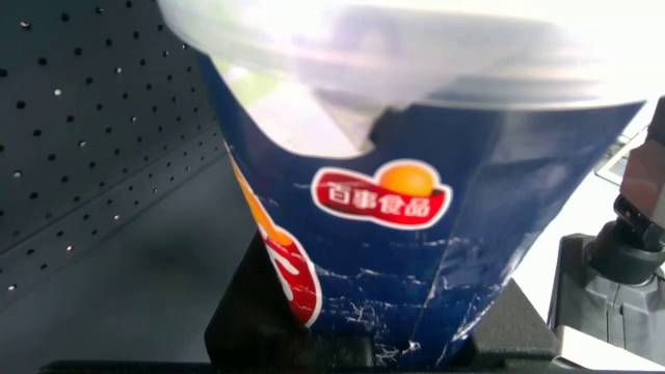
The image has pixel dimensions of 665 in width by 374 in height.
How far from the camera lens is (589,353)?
388mm

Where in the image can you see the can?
(417,208)

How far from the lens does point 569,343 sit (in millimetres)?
394

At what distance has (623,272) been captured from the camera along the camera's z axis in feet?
1.464
